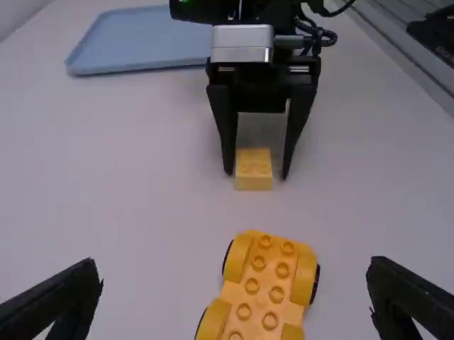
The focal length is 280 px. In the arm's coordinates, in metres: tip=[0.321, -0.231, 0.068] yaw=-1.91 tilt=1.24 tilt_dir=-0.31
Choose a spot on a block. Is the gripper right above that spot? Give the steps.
Block: pixel (253, 171)
Going straight down, the gripper lands at: (249, 338)
Error right in the picture: about 0.009 m
Error up in the picture: about 0.133 m
Picture right, in the arm's axes = (cos(yaw), sin(yaw)) = (cos(-1.91), sin(-1.91)) = (-0.333, -0.943)
Picture up, in the arm's axes = (-sin(yaw), cos(yaw)) = (0.943, -0.333)
Move = error right * picture right + error up * picture up = 0.009 * (-0.333, -0.943) + 0.133 * (0.943, -0.333) = (0.122, -0.053) m
Target = tip + move = (0.321, -0.231) + (0.122, -0.053) = (0.443, -0.284) m
Length of the move = sqrt(0.122^2 + (-0.053)^2) = 0.133 m
Lined up (within 0.02 m)? 0.133 >= 0.02, so no
